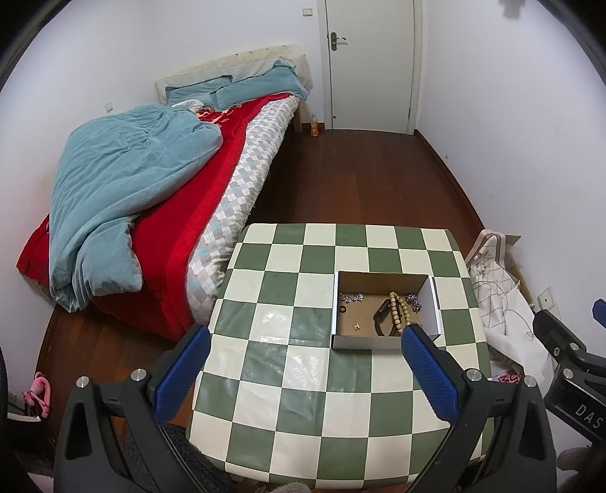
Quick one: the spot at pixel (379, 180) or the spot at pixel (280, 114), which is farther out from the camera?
the spot at pixel (379, 180)
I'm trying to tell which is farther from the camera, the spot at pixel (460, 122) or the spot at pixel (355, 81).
the spot at pixel (355, 81)
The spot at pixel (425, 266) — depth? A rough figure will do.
0.5 m
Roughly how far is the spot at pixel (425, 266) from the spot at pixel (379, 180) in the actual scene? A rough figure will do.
1.2 m
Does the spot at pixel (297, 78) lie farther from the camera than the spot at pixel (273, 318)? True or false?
true
